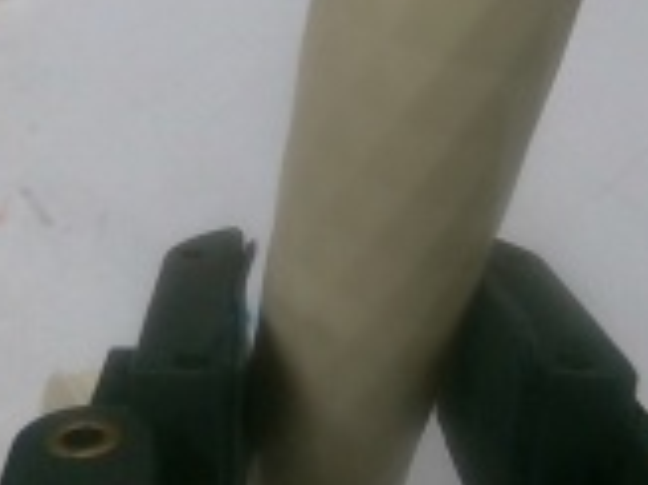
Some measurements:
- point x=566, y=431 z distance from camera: 8 cm
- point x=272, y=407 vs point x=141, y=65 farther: point x=141, y=65
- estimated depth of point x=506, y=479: 8 cm
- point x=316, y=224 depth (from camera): 8 cm
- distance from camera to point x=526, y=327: 8 cm
